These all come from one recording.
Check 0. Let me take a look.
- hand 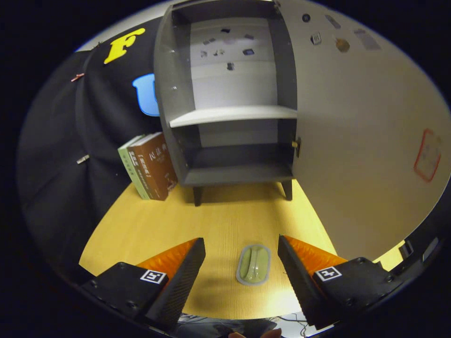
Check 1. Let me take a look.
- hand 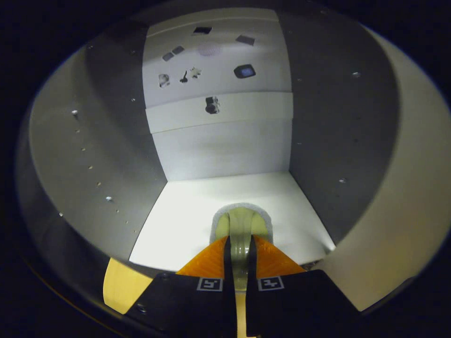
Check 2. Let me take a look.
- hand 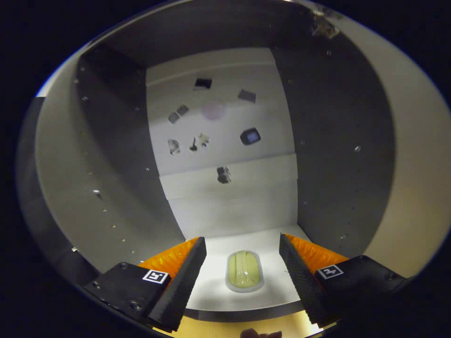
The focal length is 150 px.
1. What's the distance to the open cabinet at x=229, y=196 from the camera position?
36 centimeters
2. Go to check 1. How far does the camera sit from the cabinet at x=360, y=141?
12 centimeters
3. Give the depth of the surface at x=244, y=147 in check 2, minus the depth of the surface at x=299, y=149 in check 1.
5 centimeters
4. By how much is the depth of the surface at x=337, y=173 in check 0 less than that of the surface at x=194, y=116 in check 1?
11 centimeters
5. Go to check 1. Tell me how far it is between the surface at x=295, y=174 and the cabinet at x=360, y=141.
22 centimeters
